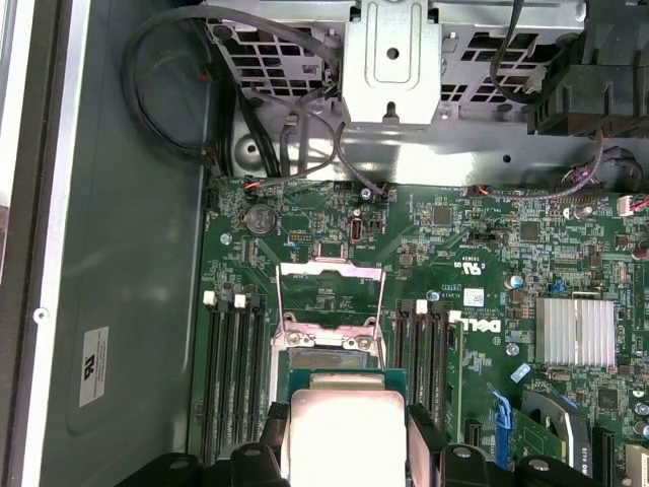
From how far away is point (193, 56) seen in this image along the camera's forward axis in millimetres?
218

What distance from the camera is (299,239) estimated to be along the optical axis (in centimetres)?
27.5

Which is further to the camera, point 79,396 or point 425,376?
point 425,376

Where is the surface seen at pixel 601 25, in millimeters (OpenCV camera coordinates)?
(136, -109, 195)

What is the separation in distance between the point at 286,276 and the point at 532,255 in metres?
0.166

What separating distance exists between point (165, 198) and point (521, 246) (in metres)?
0.226

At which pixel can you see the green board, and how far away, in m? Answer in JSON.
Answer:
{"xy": [486, 255], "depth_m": 0.268}

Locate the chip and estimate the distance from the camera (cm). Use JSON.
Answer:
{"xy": [345, 430], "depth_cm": 14.3}

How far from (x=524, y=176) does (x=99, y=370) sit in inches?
11.22

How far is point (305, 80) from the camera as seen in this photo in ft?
0.872

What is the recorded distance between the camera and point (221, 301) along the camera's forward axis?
10.03 inches

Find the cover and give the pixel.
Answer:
(331, 269)

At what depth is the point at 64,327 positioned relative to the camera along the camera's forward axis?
0.479 feet

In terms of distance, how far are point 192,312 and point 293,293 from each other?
6.9 centimetres

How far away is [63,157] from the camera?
130mm

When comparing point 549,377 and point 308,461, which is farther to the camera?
point 549,377

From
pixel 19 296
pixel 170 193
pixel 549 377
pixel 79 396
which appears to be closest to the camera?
pixel 19 296

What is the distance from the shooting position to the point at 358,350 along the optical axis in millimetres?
262

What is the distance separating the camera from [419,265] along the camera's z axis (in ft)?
0.884

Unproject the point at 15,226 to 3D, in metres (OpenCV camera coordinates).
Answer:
(-0.100, -0.007, 0.128)
